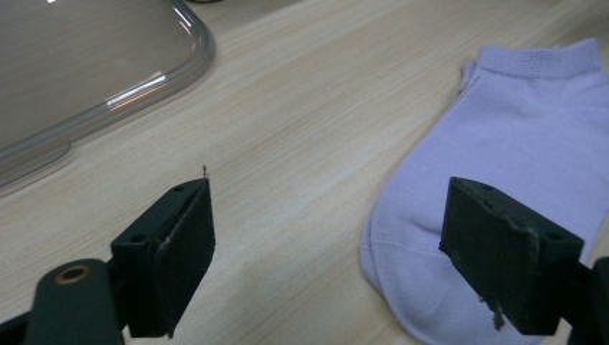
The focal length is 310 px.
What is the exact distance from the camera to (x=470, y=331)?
112 mm

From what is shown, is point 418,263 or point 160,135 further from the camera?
point 160,135

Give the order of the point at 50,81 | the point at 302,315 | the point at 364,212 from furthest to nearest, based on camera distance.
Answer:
the point at 50,81
the point at 364,212
the point at 302,315

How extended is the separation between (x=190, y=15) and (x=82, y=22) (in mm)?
71

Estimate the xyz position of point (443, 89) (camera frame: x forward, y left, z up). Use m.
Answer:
(0.184, -0.083, 0.049)

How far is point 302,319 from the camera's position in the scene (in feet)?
0.380

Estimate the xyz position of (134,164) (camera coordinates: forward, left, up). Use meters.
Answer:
(0.149, 0.081, 0.003)

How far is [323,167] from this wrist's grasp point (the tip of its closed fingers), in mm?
41

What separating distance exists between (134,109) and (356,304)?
146 millimetres

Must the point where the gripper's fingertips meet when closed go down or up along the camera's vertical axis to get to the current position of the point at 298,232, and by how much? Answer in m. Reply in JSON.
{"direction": "down", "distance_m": 0.019}

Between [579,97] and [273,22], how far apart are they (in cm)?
19.5

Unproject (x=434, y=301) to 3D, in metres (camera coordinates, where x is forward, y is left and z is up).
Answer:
(0.118, -0.050, -0.049)

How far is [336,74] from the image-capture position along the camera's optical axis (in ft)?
0.617

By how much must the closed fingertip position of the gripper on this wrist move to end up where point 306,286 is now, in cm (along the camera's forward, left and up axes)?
(1.0, 0.9, -3.9)

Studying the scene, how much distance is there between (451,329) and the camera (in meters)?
0.112

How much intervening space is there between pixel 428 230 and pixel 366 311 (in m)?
0.044

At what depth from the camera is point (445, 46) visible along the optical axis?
0.206 m

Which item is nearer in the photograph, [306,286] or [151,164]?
[306,286]

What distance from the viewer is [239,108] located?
171 millimetres

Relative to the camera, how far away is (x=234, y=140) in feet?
0.522

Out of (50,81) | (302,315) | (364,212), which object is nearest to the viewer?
(302,315)

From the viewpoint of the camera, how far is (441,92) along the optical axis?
0.183m

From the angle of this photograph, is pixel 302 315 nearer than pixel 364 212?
Yes

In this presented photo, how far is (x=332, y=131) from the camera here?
16.4 centimetres

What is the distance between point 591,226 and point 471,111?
0.252ft

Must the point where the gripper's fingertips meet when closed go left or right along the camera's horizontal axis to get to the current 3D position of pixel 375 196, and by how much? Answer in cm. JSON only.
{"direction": "right", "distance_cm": 2.3}

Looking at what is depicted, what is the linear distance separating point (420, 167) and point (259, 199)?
0.263ft
